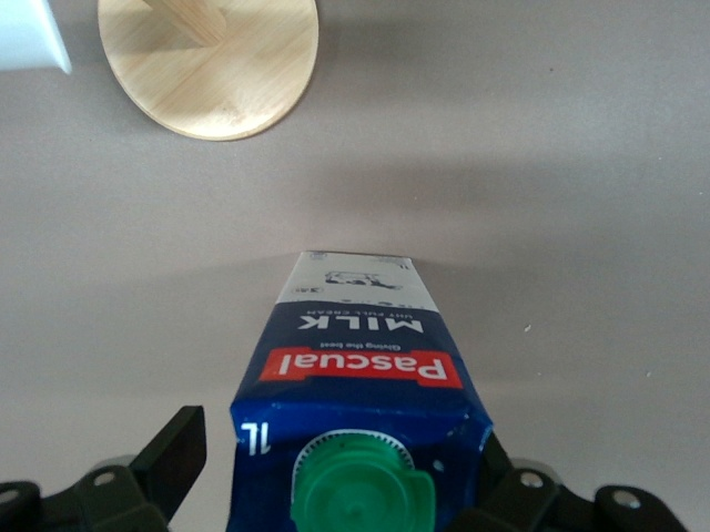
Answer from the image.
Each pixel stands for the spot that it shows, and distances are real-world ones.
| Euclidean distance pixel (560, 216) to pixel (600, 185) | 3 cm |
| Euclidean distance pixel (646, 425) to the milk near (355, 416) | 33 cm |
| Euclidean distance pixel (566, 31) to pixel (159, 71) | 25 cm |
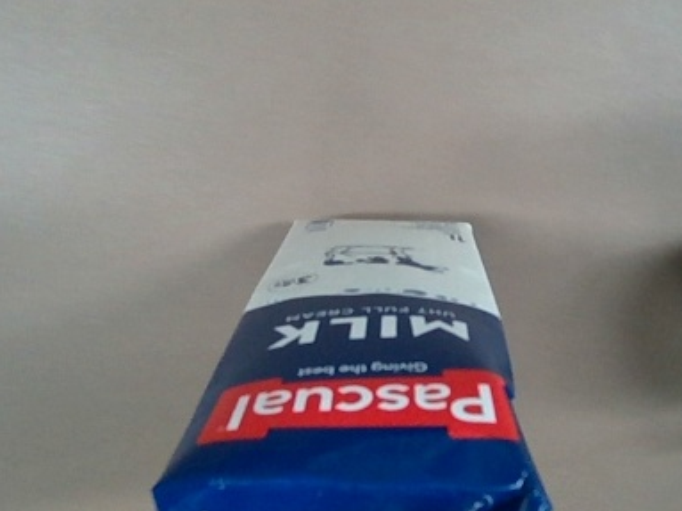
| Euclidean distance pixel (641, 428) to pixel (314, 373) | 26 cm |
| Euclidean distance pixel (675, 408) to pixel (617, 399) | 3 cm |
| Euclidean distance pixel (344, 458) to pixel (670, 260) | 26 cm |
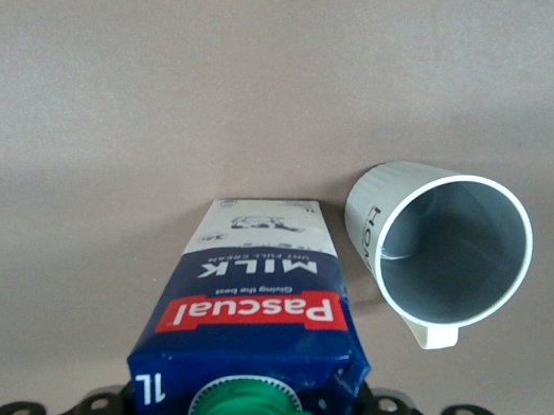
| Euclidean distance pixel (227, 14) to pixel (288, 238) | 16 cm |
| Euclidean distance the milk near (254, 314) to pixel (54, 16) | 25 cm |
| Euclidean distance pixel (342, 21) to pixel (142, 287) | 24 cm |
